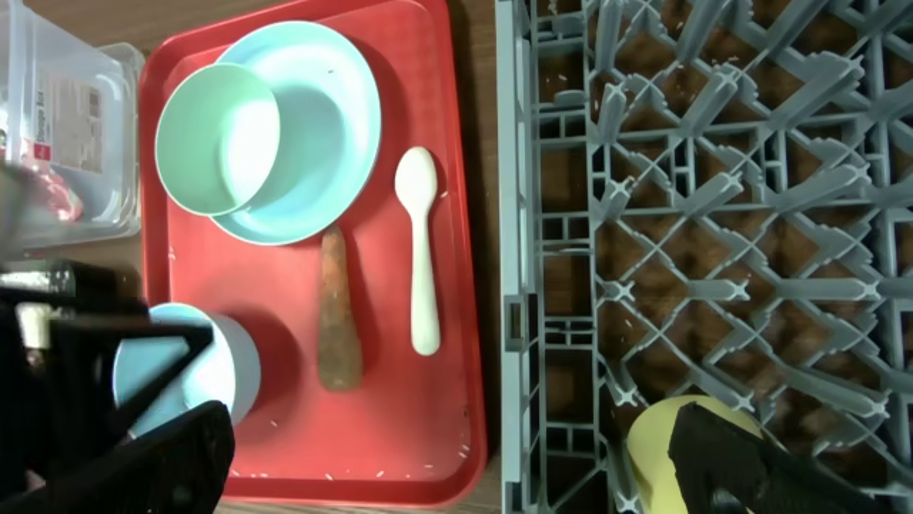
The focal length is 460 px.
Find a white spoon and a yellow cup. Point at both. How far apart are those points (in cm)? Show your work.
White spoon: at (421, 250), depth ~ 35.1 cm
Yellow cup: at (655, 446), depth ~ 25.3 cm
Difference in the image plane ~ 17.3 cm
Depth difference = 35.1 - 25.3 = 9.8 cm
Straight-line distance = sqrt(difference in the image plane**2 + depth difference**2) = sqrt(17.3**2 + 9.8**2) = 19.9 cm
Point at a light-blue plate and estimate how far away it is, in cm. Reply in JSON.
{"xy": [328, 129], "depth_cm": 38.2}
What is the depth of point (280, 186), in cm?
36.8
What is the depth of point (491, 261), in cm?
34.3
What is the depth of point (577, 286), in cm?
32.4
